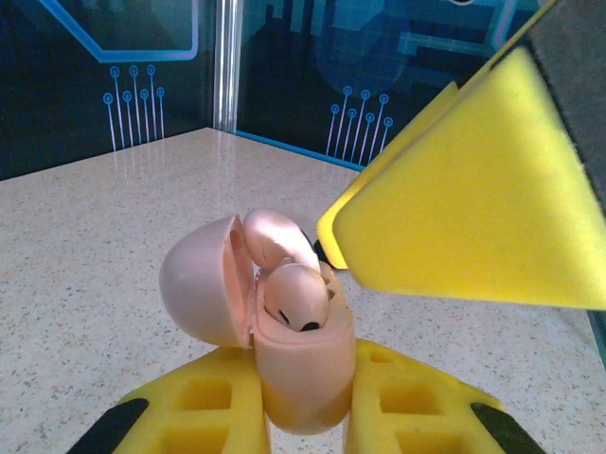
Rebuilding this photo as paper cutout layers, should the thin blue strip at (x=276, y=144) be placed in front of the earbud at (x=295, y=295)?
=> no
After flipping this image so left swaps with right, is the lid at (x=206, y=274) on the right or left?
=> right
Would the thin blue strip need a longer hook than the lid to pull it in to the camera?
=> yes
